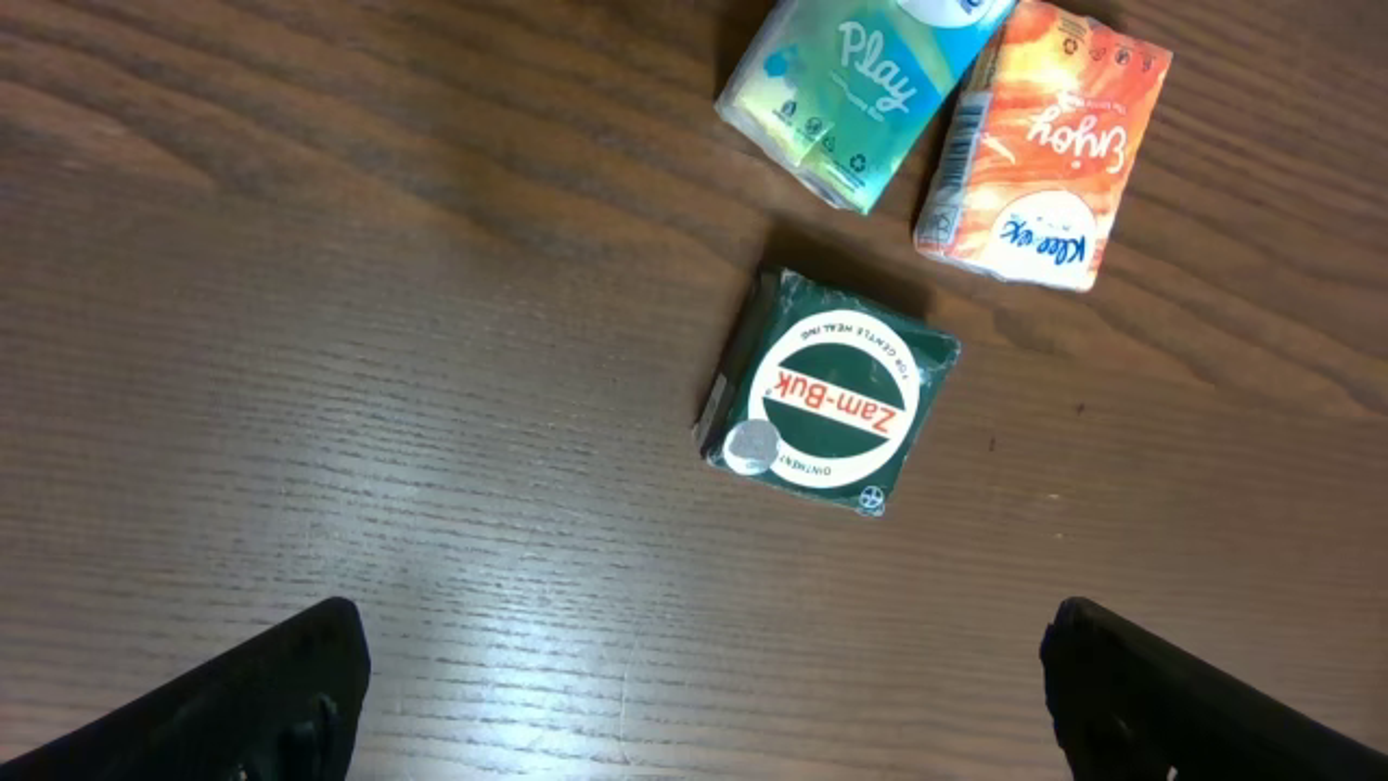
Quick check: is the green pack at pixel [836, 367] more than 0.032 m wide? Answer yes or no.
yes
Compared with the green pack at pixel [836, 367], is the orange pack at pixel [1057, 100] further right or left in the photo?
right
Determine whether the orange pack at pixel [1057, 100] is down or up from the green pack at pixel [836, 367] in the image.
up
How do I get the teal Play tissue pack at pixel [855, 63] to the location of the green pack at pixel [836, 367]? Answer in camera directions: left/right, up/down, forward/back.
0.000 m left, 0.078 m down, 0.025 m forward
